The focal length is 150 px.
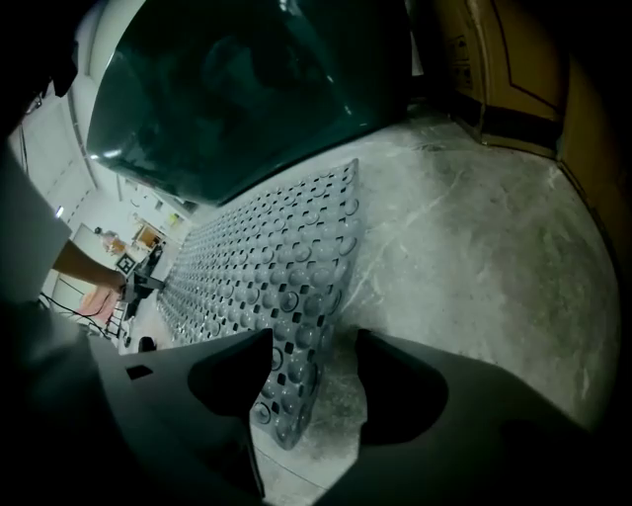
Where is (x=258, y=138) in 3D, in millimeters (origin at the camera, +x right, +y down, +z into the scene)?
(-132, -263, 273)

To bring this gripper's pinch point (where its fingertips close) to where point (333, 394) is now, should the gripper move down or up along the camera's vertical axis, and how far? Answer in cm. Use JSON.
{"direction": "down", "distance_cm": 6.6}

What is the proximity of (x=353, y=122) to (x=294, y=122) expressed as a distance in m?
0.12

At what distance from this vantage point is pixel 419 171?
6.58 inches

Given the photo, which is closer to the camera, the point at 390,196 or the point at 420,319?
the point at 420,319

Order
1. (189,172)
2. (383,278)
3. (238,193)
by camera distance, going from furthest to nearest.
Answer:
(238,193)
(189,172)
(383,278)

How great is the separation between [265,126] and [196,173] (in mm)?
258

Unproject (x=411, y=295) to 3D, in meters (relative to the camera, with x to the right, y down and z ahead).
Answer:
(0.079, 0.034, 0.112)

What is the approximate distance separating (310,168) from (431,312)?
32.6 cm

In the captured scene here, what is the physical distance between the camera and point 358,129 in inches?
10.56

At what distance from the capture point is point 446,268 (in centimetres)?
10.7

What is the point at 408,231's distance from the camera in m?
0.14

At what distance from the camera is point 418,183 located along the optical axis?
159mm

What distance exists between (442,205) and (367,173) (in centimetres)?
12.1

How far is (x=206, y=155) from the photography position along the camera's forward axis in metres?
0.29

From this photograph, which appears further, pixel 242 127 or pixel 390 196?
pixel 242 127

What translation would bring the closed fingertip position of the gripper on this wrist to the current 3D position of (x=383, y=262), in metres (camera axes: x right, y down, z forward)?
(0.072, -0.047, 0.032)

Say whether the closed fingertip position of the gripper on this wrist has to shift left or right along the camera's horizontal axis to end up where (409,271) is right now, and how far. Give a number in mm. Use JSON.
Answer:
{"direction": "right", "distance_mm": 90}

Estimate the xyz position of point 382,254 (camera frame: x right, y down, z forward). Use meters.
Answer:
(0.065, -0.001, 0.142)

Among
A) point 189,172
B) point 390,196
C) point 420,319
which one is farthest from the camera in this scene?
point 189,172

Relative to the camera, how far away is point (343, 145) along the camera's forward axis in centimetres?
29.0

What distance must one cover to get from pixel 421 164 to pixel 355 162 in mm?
109

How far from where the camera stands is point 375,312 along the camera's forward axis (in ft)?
0.40

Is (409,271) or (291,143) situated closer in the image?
(409,271)

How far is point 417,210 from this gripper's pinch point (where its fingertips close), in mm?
162

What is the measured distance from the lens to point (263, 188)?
0.36 m

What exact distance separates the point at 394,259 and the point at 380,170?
5.90 inches
